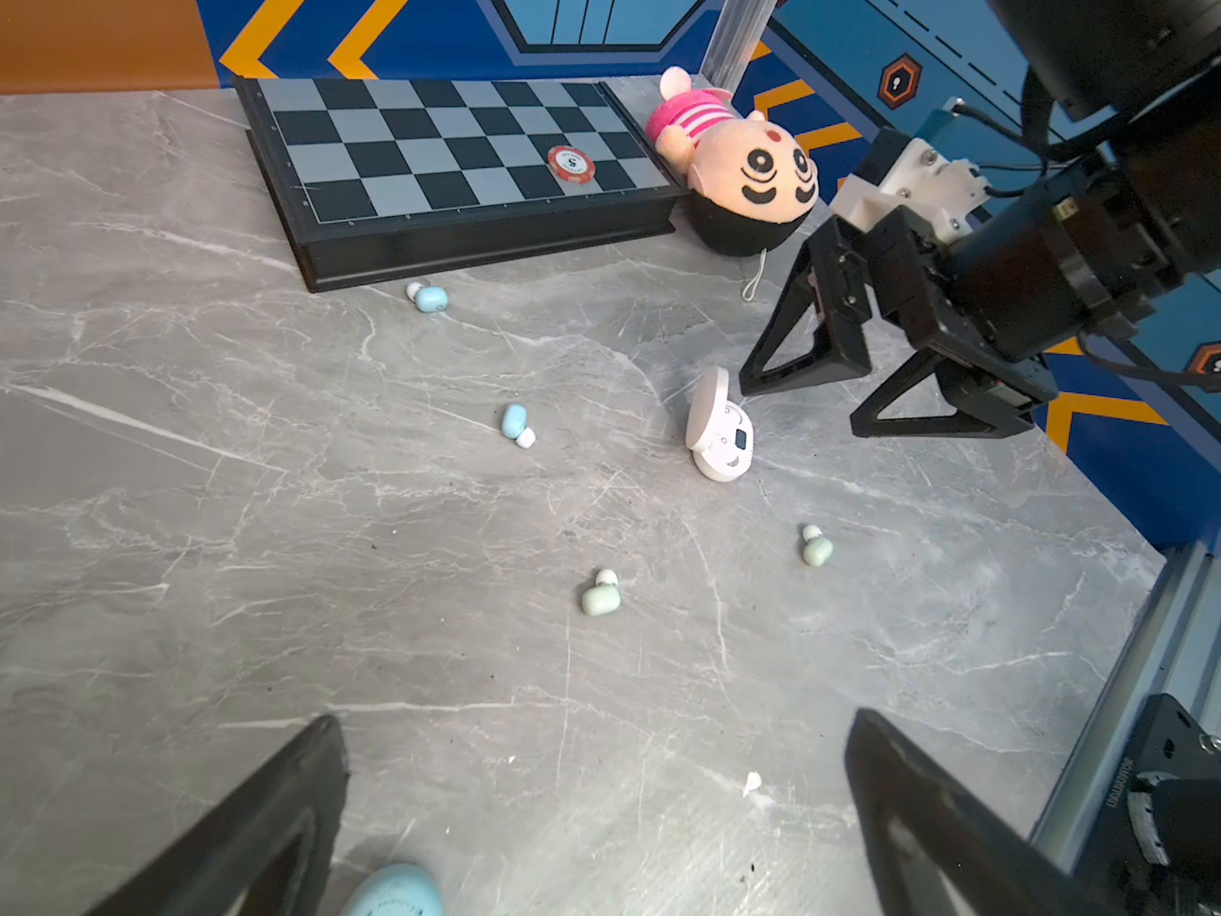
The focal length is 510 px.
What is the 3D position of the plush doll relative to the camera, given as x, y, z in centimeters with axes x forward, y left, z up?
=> [42.1, -12.2, 21.6]
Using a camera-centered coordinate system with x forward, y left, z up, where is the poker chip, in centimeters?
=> [41.7, 2.0, 21.4]
